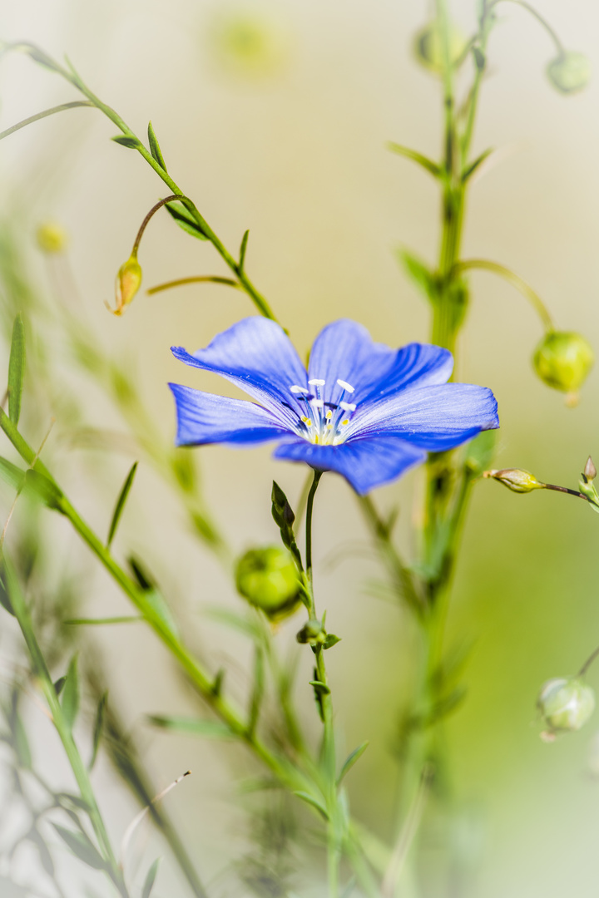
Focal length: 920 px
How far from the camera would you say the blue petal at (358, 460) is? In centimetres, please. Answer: 7.5 centimetres
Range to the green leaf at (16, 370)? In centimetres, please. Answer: 7.6 centimetres
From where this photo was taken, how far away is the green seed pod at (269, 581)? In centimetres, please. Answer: 9.0 centimetres
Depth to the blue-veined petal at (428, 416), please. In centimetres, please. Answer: 8.2 centimetres
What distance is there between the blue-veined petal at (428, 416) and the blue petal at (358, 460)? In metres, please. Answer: 0.010 metres
